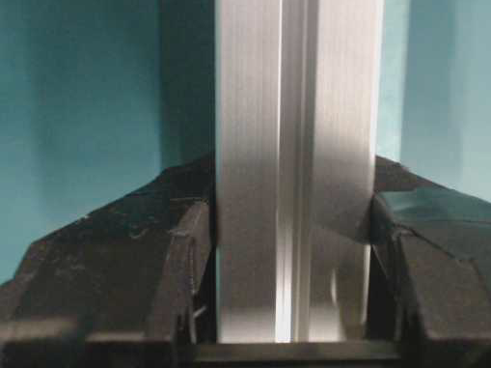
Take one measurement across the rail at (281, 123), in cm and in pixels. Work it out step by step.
Real size ≈ 2.8 cm
Endpoints: (217, 123), (375, 123)
Size in pixels = 375 - 217 = 158 px
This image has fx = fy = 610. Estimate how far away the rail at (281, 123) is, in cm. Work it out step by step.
Distance from the camera = focal length × real size / size in pixels = 610 × 2.8 / 158 = 10.8 cm
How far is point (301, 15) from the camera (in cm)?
11.0
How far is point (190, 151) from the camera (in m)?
0.154
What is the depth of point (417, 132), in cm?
15.5
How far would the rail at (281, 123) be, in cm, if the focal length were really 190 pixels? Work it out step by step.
Distance from the camera = focal length × real size / size in pixels = 190 × 2.8 / 158 = 3.4 cm
